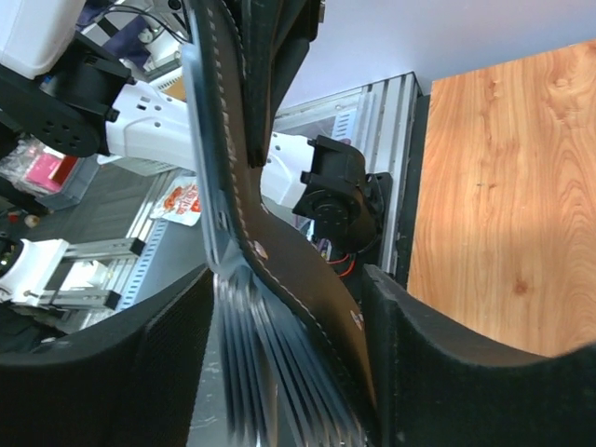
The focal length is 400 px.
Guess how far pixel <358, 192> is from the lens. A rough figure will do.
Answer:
41 centimetres.
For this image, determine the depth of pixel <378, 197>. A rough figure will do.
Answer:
It's roughly 52 centimetres from the lens.
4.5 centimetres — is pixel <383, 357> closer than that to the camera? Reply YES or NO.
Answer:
NO
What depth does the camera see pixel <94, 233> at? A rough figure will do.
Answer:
The camera is 287 centimetres from pixel <94, 233>.
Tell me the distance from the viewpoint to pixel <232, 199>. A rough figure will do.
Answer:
Close to 10 centimetres.
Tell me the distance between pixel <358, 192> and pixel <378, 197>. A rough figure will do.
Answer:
That's roughly 12 centimetres.
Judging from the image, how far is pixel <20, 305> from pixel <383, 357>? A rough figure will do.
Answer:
About 104 centimetres apart.
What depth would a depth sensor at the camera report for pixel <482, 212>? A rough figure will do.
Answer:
Its depth is about 45 centimetres.
